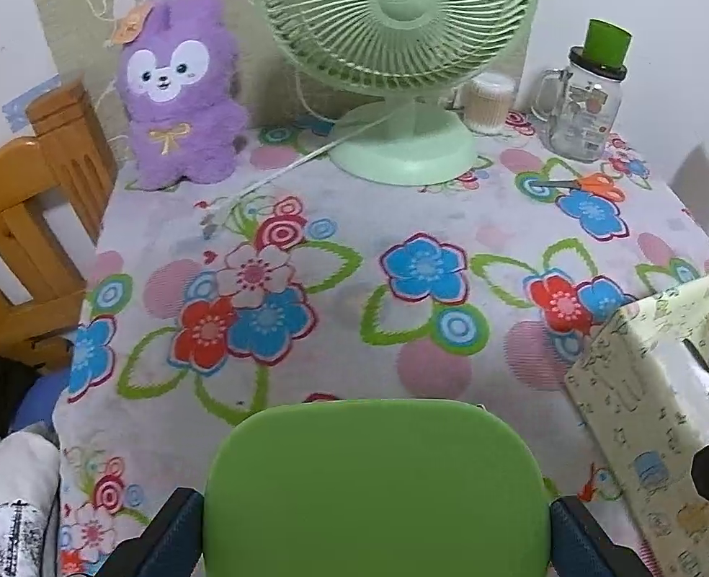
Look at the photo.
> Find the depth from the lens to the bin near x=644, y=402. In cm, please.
21.4 centimetres
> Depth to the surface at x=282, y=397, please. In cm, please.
30.6 centimetres
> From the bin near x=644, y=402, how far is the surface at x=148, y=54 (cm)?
52.4 centimetres
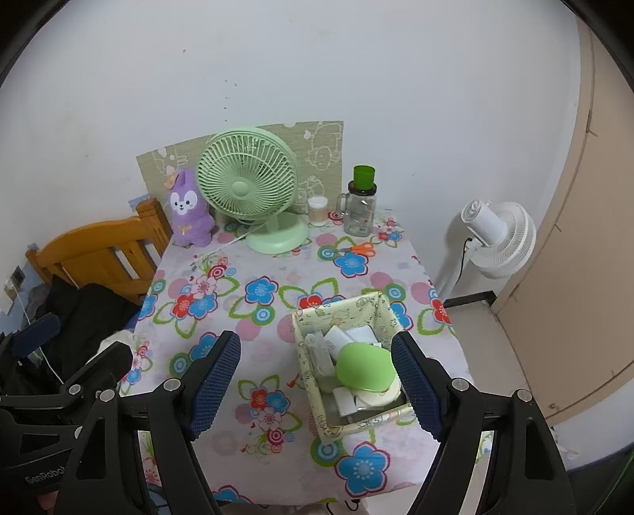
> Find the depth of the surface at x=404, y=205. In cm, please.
76.1 centimetres
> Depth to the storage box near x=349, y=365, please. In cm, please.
34.5 centimetres
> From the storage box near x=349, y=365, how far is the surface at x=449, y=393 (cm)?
29.2 centimetres
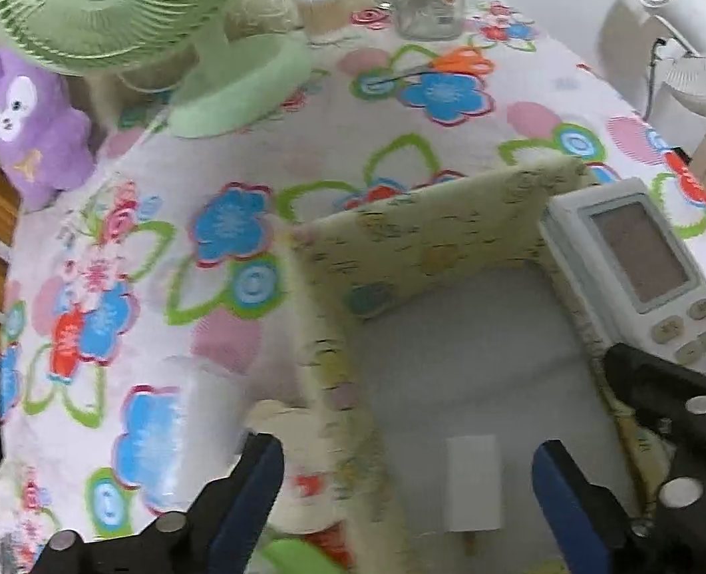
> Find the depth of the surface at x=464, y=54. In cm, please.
37.2 centimetres
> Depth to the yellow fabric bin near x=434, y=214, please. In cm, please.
18.0 centimetres
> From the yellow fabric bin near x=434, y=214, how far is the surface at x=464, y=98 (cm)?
22.1 centimetres
